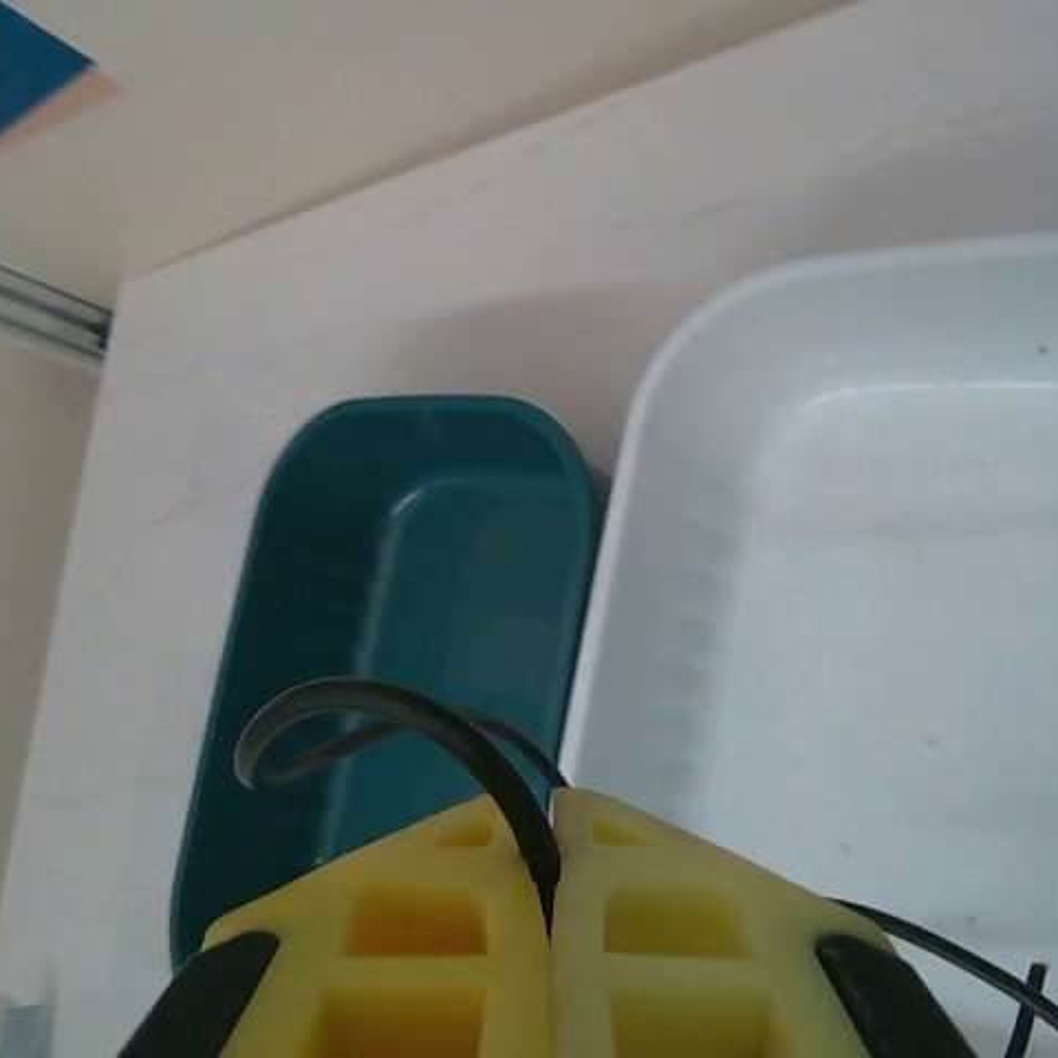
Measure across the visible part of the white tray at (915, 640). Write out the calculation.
Real size ≈ 18.0 cm
Edge pixels: (903, 252), (903, 913)
Size in pixels = 913 - 252 = 661 px
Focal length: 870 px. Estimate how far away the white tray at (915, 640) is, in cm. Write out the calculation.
Distance from the camera = focal length · real size / size in pixels = 870 · 18.0 / 661 = 23.7 cm
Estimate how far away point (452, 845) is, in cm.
7.9
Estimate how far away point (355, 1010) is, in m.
0.060
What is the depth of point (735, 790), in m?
0.275
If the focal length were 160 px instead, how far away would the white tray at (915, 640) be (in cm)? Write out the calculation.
Distance from the camera = focal length · real size / size in pixels = 160 · 18.0 / 661 = 4.4 cm
